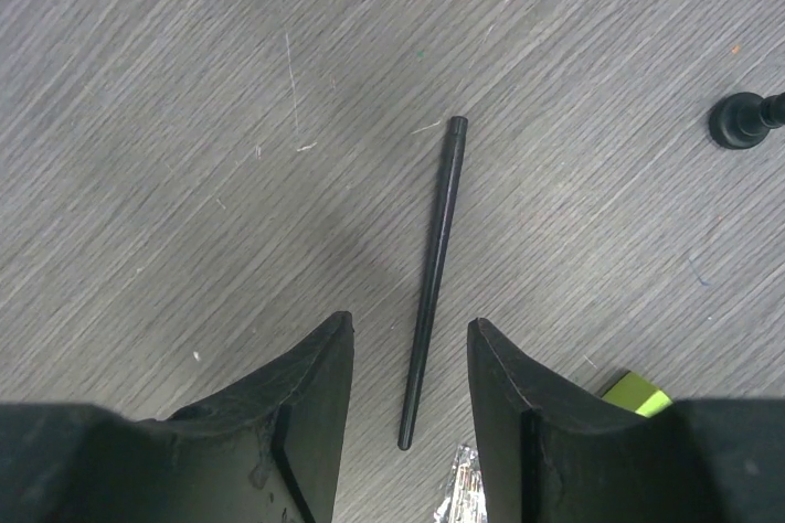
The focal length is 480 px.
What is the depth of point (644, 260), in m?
0.189
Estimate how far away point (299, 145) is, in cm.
18.4
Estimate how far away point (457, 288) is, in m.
0.190
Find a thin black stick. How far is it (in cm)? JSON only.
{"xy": [452, 160], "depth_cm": 18.2}
